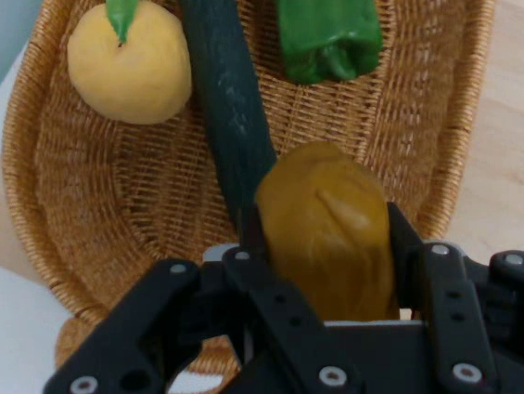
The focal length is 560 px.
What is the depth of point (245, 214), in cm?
18.9
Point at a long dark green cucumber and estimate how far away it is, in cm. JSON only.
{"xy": [223, 78], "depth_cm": 33.8}
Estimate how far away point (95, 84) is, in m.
0.338
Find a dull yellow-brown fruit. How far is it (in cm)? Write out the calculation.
Position in the image: (327, 230)
Edges: (266, 239), (389, 226)
Size in pixels = √((389 − 266)² + (239 − 226)²) = 124 px
Physical size ≈ 3.7 cm
Depth = focal length × physical size / size in pixels = 560 × 3.7 / 124 = 16.7 cm
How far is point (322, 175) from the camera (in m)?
0.181
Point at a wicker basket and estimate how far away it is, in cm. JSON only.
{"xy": [70, 199], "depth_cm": 37.5}
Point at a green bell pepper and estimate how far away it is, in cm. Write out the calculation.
Position in the image: (325, 8)
Edges: (277, 19), (375, 9)
Size in pixels = √((375 − 277)² + (19 − 9)²) = 99 px
Physical size ≈ 5.9 cm
Depth = focal length × physical size / size in pixels = 560 × 5.9 / 99 = 33.4 cm
